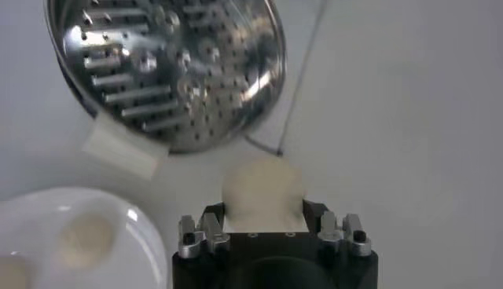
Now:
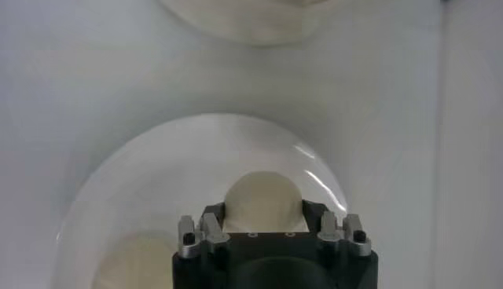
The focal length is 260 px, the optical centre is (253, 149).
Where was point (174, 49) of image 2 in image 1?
[85, 140]
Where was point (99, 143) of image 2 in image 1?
[3, 186]
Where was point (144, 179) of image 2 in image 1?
[26, 218]
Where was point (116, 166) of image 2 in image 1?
[9, 206]
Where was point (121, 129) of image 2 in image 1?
[25, 181]
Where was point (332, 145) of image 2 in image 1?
[174, 225]
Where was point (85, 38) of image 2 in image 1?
[25, 118]
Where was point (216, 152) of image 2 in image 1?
[88, 211]
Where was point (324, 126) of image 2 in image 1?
[172, 211]
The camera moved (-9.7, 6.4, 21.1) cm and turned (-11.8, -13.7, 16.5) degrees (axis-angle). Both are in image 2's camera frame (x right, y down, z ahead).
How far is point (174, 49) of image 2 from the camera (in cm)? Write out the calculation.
Match in image 1: (85, 140)
Lens distortion: small
With the camera's turn undone = (85, 140) rotated by (11.8, 13.7, -16.5) degrees = (157, 125)
Disparity in y = 125 - 49 = 76 px
Pixels from centre = 125 - 149 = -24 px
Depth = (focal length × move down - pixels from centre × move ahead) / disparity = (260 × 6.4 - (-24) × 21.1) / 76 = (1664 - (-506.4)) / 76 = 2170.4 / 76 = 28.6 cm
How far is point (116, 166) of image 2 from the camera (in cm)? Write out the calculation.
Match in image 1: (9, 206)
Lens distortion: small
With the camera's turn undone = (9, 206) rotated by (11.8, 13.7, -16.5) degrees = (125, 194)
Disparity in y = 194 - 166 = 28 px
Pixels from centre = 194 - 149 = 45 px
Depth = (focal length × move down - pixels from centre × move ahead) / disparity = (260 × 6.4 - 45 × 21.1) / 28 = (1664 - 949.5) / 28 = 714.5 / 28 = 25.5 cm
